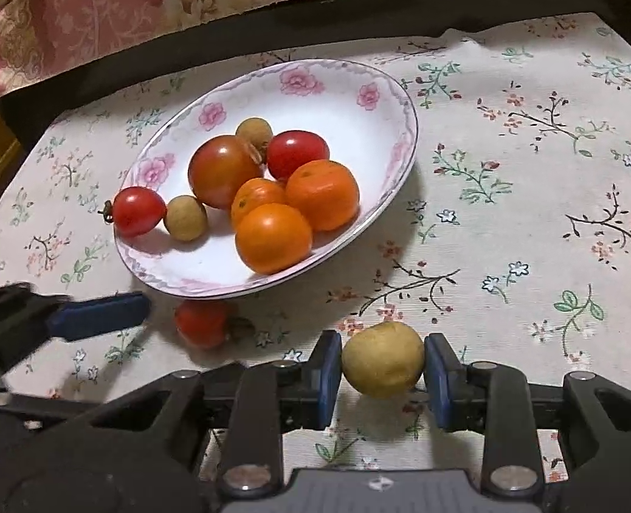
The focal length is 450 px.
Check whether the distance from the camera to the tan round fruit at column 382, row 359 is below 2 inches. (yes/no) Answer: no
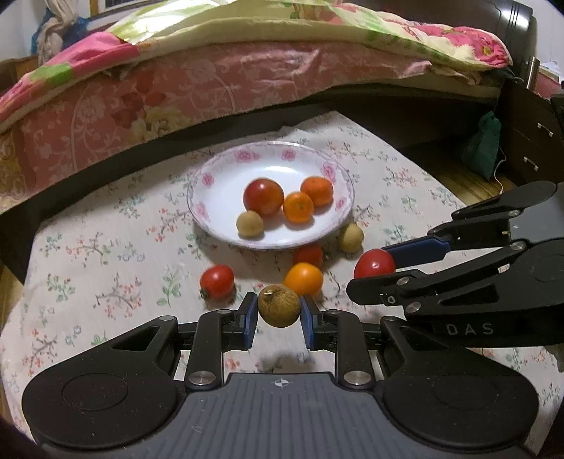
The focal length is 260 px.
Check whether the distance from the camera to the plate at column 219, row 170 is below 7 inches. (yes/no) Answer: no
